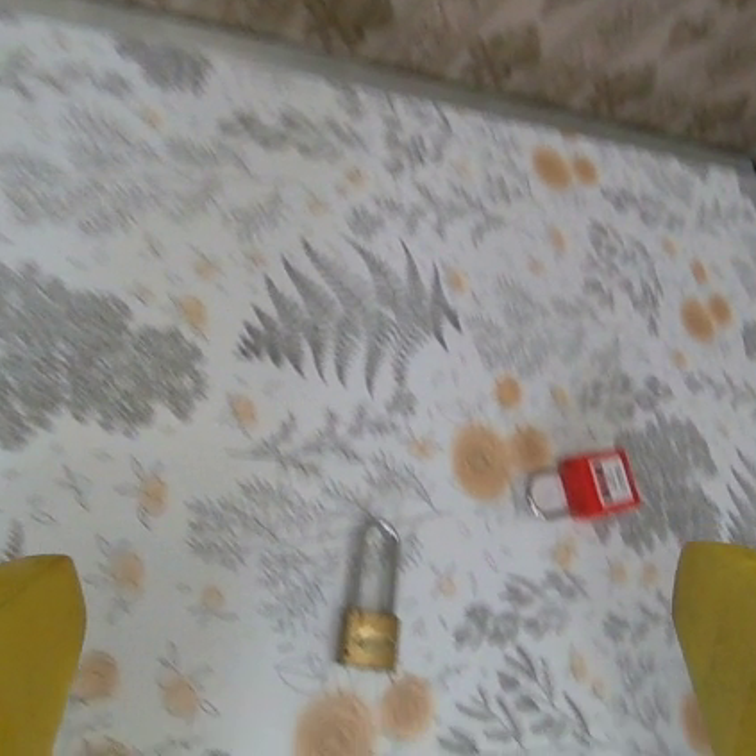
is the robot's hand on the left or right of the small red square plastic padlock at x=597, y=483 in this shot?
left
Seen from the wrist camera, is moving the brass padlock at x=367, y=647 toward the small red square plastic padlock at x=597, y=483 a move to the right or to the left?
right
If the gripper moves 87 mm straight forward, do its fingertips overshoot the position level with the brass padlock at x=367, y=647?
No.
